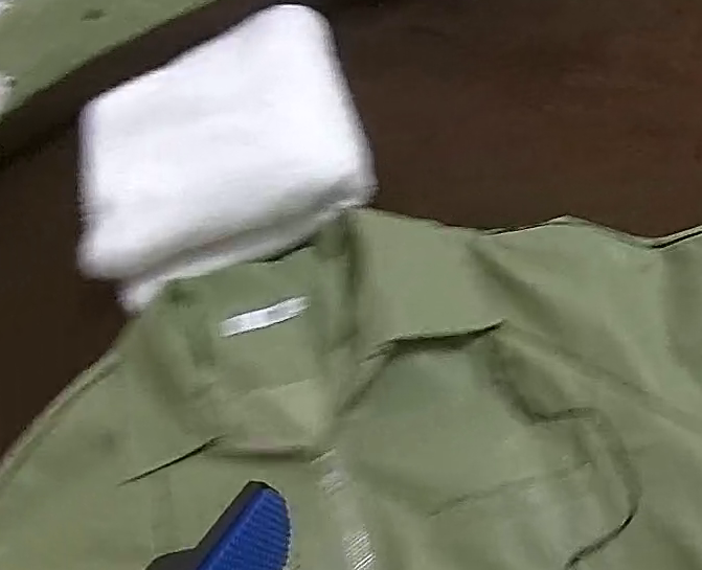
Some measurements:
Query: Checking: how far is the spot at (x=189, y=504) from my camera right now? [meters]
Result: The depth is 0.48 m.
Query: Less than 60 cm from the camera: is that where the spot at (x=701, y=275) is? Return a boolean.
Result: True
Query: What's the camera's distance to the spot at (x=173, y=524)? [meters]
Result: That's 0.47 m.
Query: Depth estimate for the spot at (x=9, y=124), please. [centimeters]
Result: About 74 cm from the camera.
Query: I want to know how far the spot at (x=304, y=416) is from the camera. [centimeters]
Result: About 49 cm from the camera.
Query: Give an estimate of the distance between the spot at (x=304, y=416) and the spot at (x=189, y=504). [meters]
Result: Estimated: 0.12 m.
